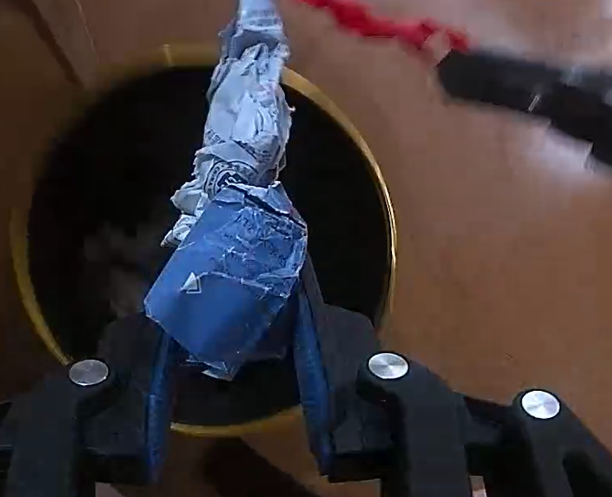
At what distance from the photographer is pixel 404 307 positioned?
0.65m

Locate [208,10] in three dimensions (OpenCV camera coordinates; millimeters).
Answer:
(-130, -328, 637)

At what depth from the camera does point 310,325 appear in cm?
9.9

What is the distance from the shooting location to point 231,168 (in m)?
0.13

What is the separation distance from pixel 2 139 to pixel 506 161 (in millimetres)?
738

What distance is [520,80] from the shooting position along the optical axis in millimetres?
158

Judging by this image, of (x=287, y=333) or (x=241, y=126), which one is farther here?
(x=241, y=126)

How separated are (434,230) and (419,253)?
44mm

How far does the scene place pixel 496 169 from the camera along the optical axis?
773 mm

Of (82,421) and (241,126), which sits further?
(241,126)

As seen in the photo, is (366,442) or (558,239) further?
(558,239)

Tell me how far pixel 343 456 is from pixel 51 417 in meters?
0.04

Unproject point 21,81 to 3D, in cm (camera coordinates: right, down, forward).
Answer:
(-33.1, -18.7, 50.1)

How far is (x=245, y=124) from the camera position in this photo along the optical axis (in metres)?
0.14

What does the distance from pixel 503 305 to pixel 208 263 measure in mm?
691

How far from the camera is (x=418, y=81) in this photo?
751 millimetres

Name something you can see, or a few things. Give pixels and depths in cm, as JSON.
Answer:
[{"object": "bin", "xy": [376, 188], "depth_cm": 37.4}]

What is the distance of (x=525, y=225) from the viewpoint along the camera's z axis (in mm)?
773
